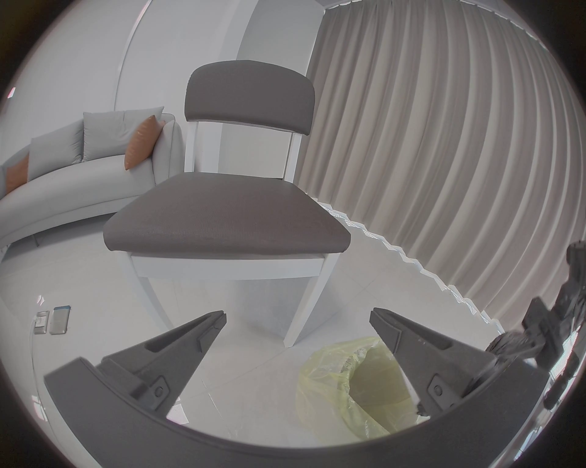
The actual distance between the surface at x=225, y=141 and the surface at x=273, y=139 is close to 0.62m.
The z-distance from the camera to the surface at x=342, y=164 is 1.55m.
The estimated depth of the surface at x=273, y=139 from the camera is 1.80m.
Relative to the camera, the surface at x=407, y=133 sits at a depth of 0.95m.
